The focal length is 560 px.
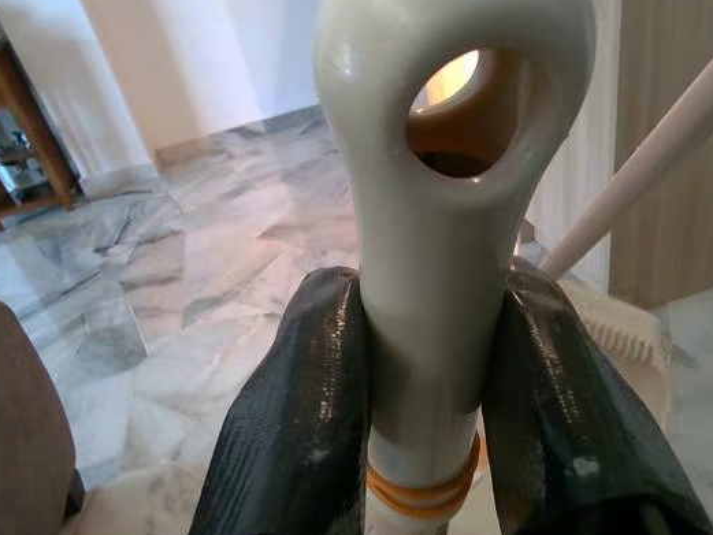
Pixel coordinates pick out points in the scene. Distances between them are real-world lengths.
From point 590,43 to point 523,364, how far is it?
4.0 centimetres

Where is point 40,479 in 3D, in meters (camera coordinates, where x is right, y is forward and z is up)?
(-0.491, 0.898, -0.330)

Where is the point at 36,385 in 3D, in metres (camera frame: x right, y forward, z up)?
(-0.524, 0.943, -0.193)

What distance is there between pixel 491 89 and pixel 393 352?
39 mm

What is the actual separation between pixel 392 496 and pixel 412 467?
0.01 meters

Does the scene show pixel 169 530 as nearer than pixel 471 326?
No

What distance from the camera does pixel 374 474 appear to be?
0.11m

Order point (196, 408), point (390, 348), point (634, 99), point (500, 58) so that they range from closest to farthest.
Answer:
point (500, 58) < point (390, 348) < point (634, 99) < point (196, 408)

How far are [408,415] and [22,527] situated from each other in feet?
3.18

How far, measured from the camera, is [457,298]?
72 millimetres

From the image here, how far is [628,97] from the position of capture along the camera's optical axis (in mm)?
893

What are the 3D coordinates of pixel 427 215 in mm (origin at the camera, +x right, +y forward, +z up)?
(8, 64, 6)

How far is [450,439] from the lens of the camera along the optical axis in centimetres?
9.3

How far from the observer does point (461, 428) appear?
0.09m

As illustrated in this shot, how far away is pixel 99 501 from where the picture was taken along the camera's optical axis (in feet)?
3.55

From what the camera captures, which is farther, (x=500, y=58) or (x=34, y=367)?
(x=34, y=367)

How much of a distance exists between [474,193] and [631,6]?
0.94 meters

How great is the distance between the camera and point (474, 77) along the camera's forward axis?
62mm

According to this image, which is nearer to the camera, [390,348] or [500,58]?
[500,58]

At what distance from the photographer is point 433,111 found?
62 mm

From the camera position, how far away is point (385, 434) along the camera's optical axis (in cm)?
9.7

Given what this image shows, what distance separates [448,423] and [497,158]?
4.4 centimetres

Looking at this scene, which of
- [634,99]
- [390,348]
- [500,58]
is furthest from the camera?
[634,99]
